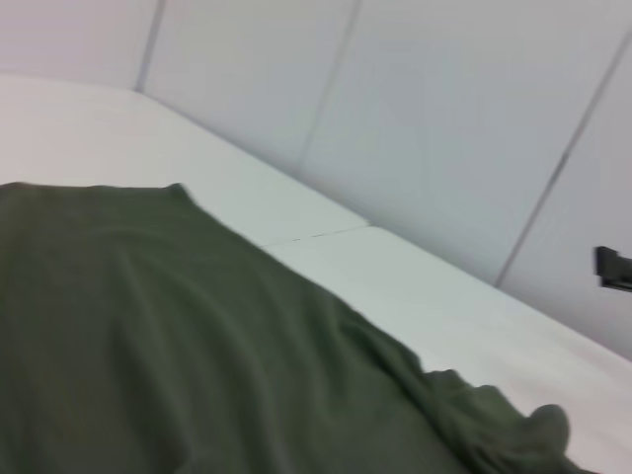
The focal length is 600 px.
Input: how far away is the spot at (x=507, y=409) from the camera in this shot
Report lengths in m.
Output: 0.515 m, roughly.
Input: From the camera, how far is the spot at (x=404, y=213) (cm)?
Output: It's roughly 96.3 cm from the lens.
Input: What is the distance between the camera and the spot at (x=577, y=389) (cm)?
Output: About 64.6 cm from the camera.
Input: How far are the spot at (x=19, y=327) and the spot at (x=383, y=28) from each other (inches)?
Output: 29.0 in or so.
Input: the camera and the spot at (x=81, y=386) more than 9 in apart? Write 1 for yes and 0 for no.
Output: 1
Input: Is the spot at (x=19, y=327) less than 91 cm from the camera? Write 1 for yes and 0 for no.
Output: 1
